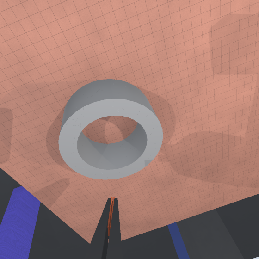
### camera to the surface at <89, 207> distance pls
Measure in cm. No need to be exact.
35

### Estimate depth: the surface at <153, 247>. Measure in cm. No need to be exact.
248

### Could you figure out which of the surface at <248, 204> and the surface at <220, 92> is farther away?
surface at <248, 204>

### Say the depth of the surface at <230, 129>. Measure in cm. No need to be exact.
29

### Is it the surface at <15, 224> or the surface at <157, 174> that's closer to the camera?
surface at <157, 174>

